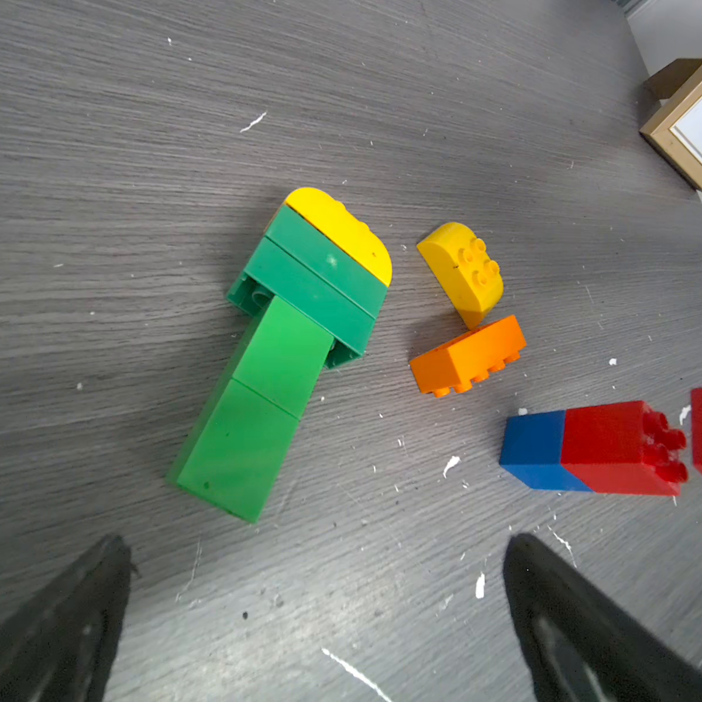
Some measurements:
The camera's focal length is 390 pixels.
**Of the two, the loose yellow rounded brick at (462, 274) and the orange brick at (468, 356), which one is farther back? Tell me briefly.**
The loose yellow rounded brick is further.

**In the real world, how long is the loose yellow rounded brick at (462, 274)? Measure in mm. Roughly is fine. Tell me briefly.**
It comes to about 58mm.

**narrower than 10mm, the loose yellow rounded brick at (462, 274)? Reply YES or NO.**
NO.

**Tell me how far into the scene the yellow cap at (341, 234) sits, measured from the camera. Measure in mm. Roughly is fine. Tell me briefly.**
It's 184mm away.

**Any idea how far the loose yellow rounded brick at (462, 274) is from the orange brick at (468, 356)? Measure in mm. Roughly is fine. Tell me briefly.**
They're about 57mm apart.

